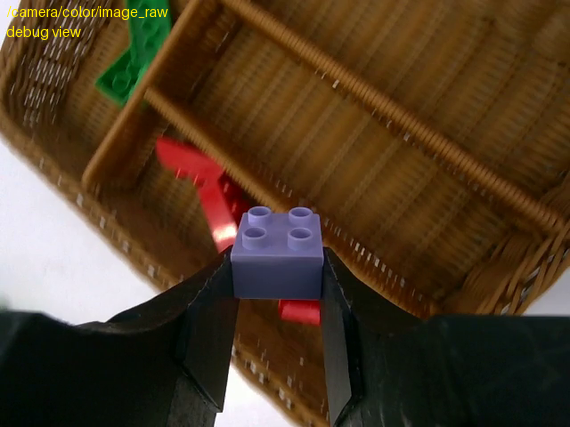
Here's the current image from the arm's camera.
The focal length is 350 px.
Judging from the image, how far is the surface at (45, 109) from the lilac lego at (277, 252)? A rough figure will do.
299 mm
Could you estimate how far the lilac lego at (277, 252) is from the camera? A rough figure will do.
125 mm
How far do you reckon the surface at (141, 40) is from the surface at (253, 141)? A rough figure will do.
119 mm
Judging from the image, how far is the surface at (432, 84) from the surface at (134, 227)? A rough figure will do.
241 mm
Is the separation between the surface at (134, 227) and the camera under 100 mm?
no
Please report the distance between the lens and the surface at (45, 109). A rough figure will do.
306 mm
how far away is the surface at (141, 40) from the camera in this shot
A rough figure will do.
272 mm
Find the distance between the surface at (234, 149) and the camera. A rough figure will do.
261 mm
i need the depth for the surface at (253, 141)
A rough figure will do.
277 mm
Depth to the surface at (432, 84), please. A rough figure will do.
240 mm
